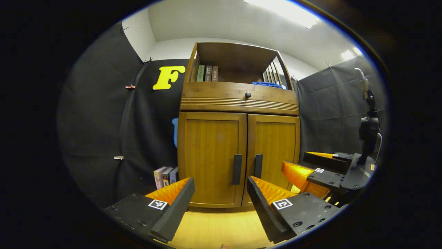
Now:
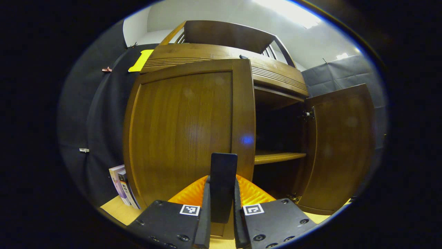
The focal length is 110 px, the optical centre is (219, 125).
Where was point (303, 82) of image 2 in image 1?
[295, 103]
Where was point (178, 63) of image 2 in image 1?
[206, 102]
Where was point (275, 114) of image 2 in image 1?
hidden
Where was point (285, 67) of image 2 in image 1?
[281, 92]
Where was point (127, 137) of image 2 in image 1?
[182, 151]
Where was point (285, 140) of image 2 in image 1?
hidden
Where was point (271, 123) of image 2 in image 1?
hidden
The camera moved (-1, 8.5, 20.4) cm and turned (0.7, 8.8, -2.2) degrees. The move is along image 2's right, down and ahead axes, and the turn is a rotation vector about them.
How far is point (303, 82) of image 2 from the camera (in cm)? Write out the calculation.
Match in image 1: (295, 103)
Lens distortion: too large to triangulate
Depth by eye ≈ 32.0 cm
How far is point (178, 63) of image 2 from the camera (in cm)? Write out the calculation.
Match in image 1: (206, 102)
Lens distortion: too large to triangulate
Depth by eye ≈ 24.1 cm
